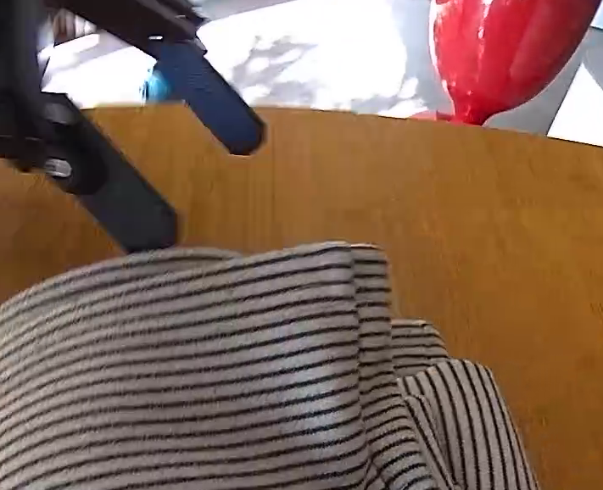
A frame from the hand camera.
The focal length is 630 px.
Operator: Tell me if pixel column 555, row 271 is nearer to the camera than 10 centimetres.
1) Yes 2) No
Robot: 2)
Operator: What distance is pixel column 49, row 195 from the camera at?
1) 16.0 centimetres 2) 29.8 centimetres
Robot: 2)
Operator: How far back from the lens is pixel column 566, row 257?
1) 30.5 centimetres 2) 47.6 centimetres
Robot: 1)
